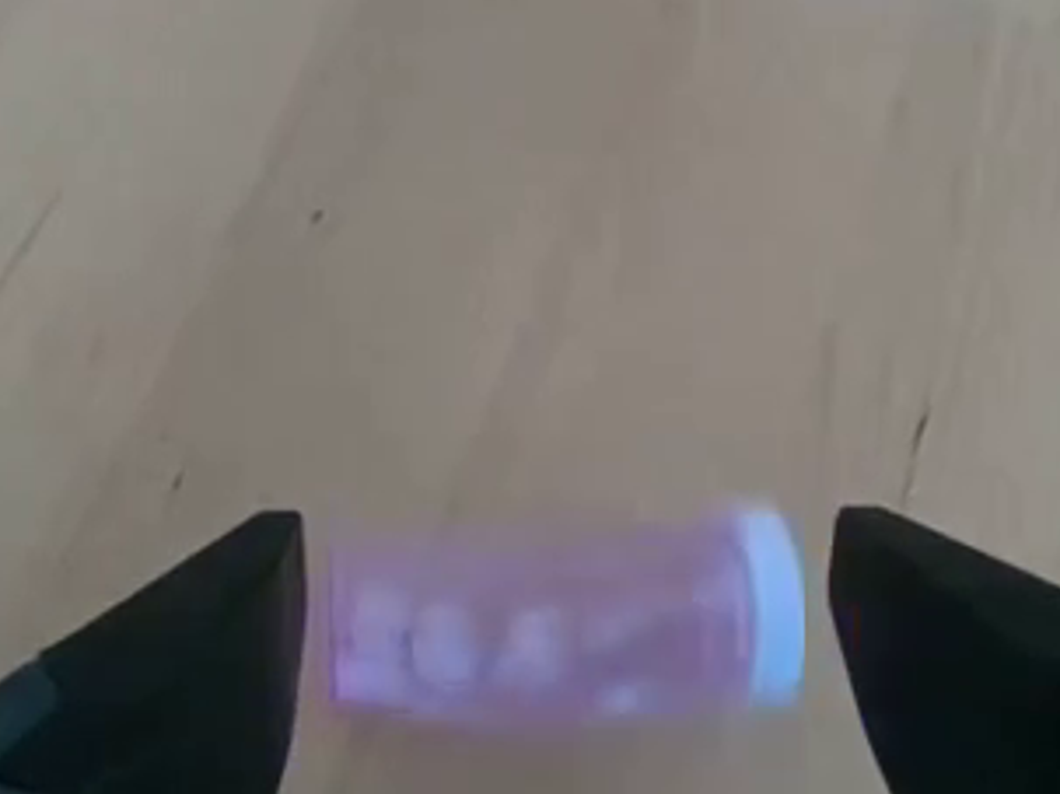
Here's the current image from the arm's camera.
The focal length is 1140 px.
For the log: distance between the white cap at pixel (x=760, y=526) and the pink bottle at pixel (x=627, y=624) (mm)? About 27 millimeters
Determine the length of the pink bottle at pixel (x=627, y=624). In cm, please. About 6.9 centimeters
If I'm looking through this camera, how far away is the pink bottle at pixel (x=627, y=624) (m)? About 0.165 meters
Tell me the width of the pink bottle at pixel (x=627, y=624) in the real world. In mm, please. About 25 millimeters
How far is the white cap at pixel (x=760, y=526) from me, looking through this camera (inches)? About 6.8 inches
